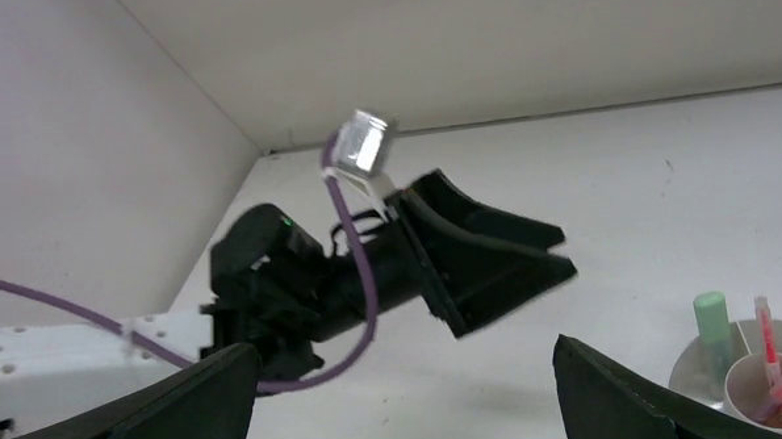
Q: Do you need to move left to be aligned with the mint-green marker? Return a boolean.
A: false
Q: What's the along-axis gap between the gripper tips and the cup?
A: 11.5 centimetres
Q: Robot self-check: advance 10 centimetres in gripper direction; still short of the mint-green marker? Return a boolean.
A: true
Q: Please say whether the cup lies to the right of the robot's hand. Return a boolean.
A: true
